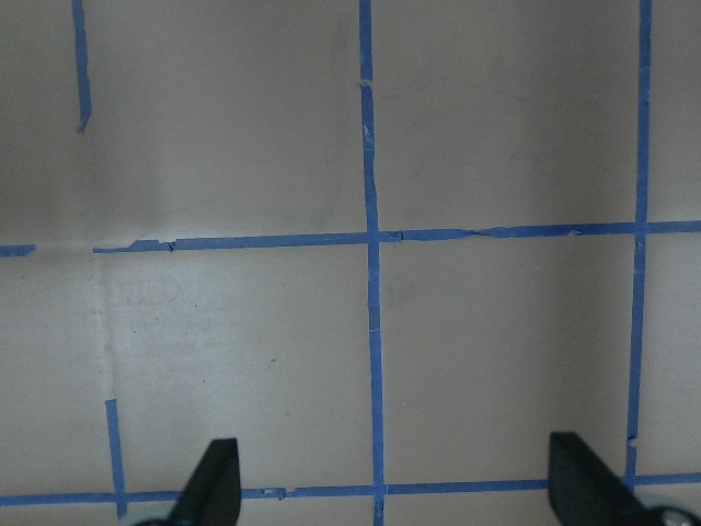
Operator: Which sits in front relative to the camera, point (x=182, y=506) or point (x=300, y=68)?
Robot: Point (x=182, y=506).
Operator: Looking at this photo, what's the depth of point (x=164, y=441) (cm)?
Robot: 47.7 cm.
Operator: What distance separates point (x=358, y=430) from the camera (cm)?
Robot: 47.6 cm.
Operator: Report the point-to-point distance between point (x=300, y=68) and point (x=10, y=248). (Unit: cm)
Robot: 30.4 cm.
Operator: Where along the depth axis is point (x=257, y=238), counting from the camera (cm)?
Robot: 45.3 cm.
